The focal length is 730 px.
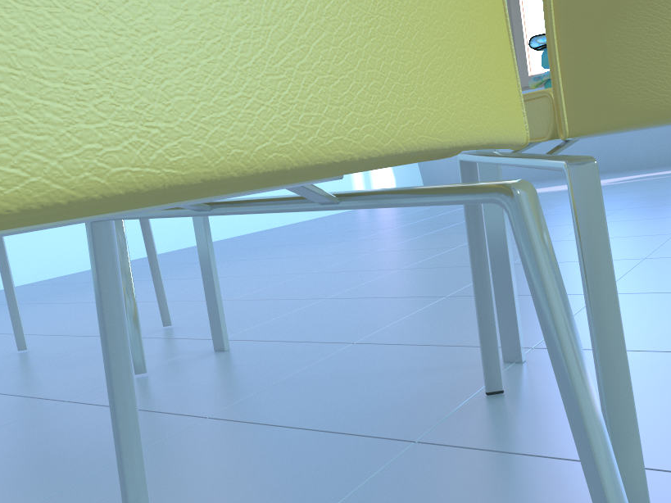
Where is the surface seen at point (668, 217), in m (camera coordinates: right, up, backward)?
(1.14, 0.12, -2.48)

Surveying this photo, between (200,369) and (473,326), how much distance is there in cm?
52

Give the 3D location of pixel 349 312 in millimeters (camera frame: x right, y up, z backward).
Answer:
(32, -141, -1681)

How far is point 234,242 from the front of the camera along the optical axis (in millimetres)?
4144

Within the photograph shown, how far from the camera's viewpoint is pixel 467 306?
5.10ft

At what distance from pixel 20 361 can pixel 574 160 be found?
1.49 metres

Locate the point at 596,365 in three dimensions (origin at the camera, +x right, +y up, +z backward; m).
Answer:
(0.19, -0.09, -0.54)

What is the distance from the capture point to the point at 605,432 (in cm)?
37

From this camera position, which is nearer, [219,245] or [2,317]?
[2,317]

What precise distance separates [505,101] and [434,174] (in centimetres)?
596

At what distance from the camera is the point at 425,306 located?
5.31 feet

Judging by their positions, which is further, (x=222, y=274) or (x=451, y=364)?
(x=222, y=274)

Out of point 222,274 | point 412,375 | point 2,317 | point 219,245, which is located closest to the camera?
point 412,375

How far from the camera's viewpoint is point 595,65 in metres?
0.53

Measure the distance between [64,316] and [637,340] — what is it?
1744mm

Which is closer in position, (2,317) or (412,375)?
(412,375)

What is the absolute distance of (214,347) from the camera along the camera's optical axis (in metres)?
1.49

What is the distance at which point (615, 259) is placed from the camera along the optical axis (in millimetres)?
1845

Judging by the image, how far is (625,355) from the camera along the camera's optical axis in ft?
1.77

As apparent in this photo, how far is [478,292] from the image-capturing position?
955 millimetres

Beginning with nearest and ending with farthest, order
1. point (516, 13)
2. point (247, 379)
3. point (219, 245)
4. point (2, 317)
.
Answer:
1. point (247, 379)
2. point (2, 317)
3. point (219, 245)
4. point (516, 13)

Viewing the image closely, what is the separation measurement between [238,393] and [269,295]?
0.93 m

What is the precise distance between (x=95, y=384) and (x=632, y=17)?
1.15 meters
